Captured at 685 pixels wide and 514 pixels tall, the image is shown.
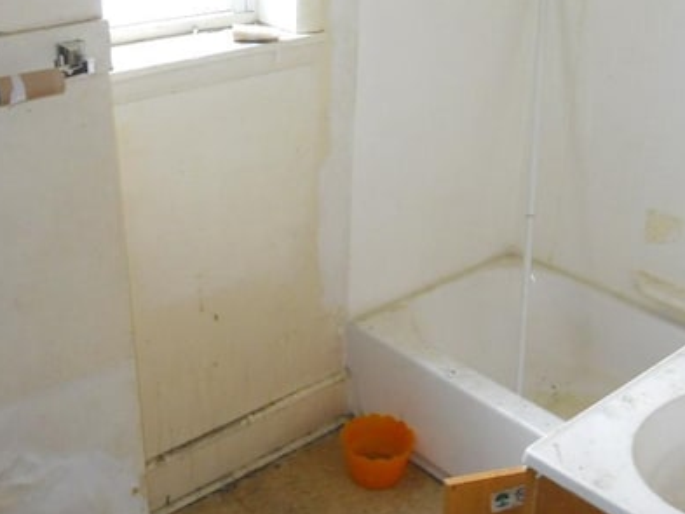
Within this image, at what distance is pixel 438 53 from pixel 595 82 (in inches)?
17.8

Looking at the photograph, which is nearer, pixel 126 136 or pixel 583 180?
pixel 126 136

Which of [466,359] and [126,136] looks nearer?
[126,136]

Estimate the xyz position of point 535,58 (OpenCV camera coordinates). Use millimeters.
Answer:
(518, -533, 2530)

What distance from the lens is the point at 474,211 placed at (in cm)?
266

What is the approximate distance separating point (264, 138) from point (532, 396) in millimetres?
1129

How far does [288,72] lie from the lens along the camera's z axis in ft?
6.74

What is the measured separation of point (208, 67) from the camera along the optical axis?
1.90m

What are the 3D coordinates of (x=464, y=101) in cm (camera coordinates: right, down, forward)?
(32, -41, 247)

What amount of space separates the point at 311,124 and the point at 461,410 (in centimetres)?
76

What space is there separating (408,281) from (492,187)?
1.24ft

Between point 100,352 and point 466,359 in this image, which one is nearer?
point 100,352

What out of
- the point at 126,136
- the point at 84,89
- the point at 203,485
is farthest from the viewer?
the point at 203,485

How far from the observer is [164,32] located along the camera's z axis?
1.98 m

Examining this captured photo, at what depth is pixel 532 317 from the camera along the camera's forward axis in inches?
108

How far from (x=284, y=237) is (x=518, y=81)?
845 millimetres

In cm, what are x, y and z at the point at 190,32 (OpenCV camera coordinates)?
(-33, -49, 202)

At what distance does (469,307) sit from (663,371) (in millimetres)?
1043

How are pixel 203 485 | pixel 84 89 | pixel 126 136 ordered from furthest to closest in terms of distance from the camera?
pixel 203 485, pixel 126 136, pixel 84 89

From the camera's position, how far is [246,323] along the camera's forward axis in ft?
7.37

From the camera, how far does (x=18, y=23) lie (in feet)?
4.56

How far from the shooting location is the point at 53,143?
1488mm

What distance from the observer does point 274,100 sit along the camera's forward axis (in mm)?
2058
